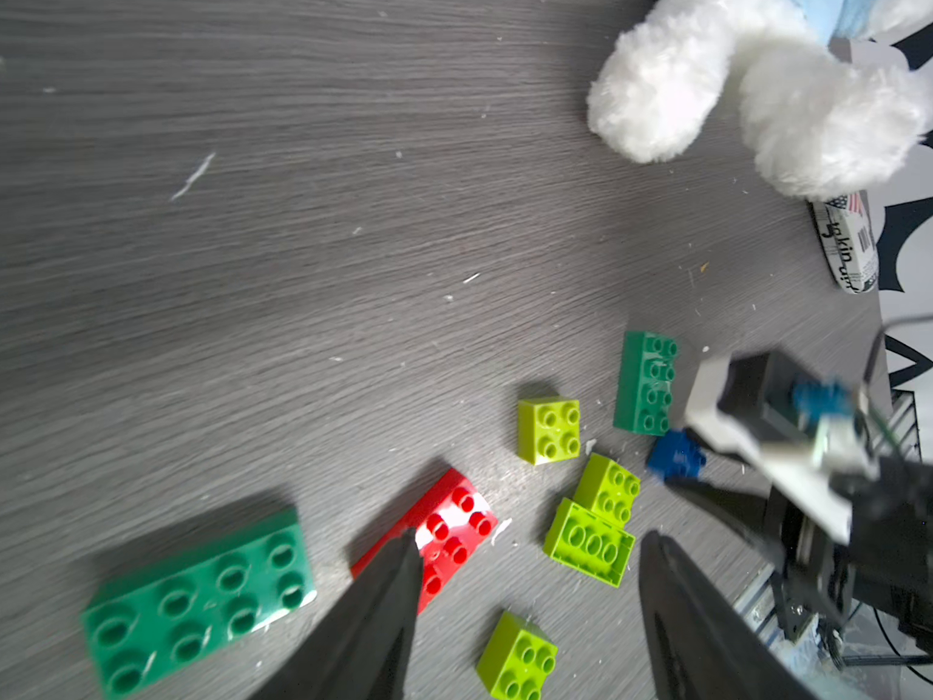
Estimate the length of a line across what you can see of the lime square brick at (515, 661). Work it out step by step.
Actual size ~ 3.7 cm
Opposite edges: (486, 647), (547, 677)
Apparent size = sqrt((547 - 486)**2 + (677 - 647)**2) = 68 px
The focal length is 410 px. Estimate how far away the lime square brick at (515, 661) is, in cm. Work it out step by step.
Depth = focal length * actual size / apparent size = 410 * 3.7 / 68 = 22.3 cm
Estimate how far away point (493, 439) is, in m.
0.230
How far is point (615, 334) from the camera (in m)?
0.281
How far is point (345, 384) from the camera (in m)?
0.188
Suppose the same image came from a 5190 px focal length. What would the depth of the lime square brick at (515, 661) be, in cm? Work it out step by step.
Depth = focal length * actual size / apparent size = 5190 * 3.7 / 68 = 282.4 cm
